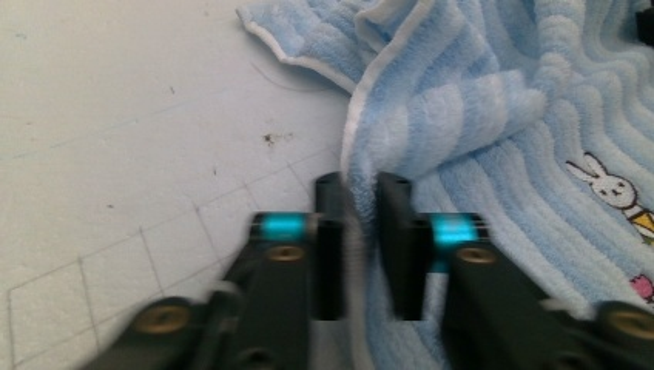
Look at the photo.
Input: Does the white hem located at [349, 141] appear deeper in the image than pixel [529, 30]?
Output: no
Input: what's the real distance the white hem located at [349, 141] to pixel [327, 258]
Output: about 4.7 centimeters
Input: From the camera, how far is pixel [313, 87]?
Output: about 17.0 centimeters
